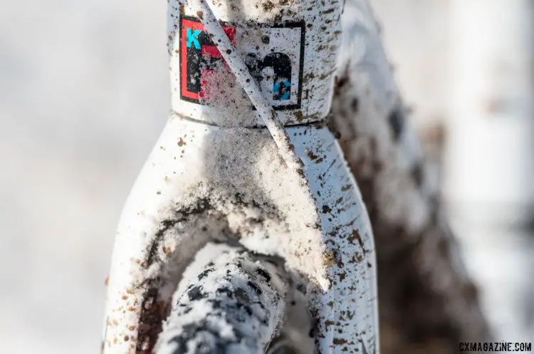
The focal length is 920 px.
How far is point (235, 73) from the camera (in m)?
0.304
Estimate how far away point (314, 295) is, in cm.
32.1
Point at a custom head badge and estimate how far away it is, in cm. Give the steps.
Position in the image: (257, 56)
Endpoints: (180, 56), (302, 66)
Apparent span = √((302 - 180)² + (66 - 56)²) = 122 px
Actual span ≈ 4.2 cm
Depth = focal length · actual span / apparent span = 920 · 4.2 / 122 = 31.7 cm
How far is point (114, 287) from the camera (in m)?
0.331
